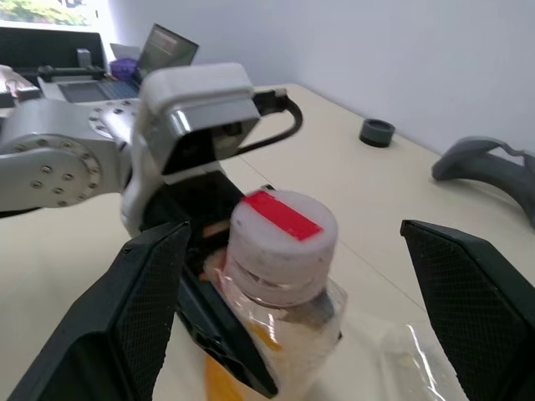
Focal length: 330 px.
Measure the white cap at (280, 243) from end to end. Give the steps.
Real size ≈ 4.1 cm
Edges: (266, 302), (293, 192)
Size in pixels = √((293 − 266)² + (302 − 192)²) = 113 px
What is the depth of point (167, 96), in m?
0.113
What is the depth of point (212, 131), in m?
0.123
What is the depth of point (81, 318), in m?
0.058
